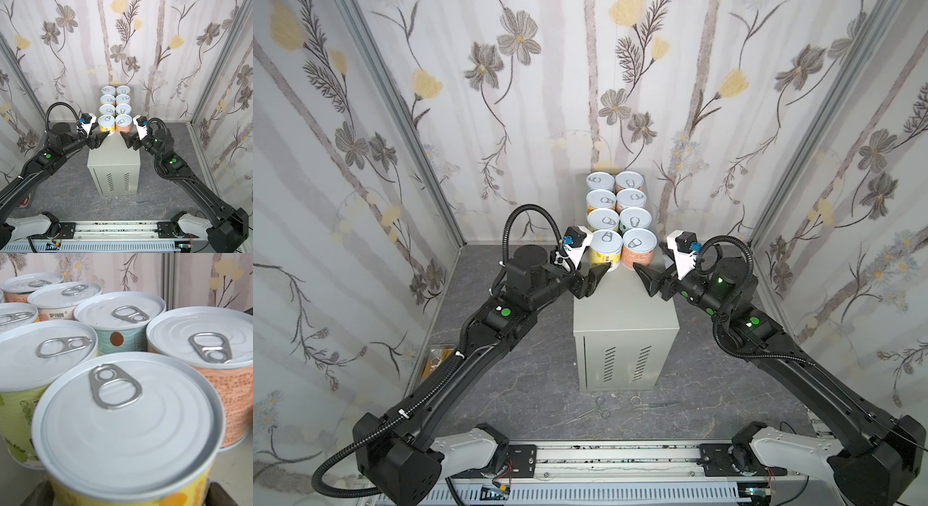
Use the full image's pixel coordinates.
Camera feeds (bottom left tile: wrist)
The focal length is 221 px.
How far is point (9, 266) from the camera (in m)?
0.448
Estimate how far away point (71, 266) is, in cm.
54.5
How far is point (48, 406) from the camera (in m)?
0.090
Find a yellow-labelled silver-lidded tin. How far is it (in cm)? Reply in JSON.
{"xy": [126, 432], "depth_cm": 7.9}
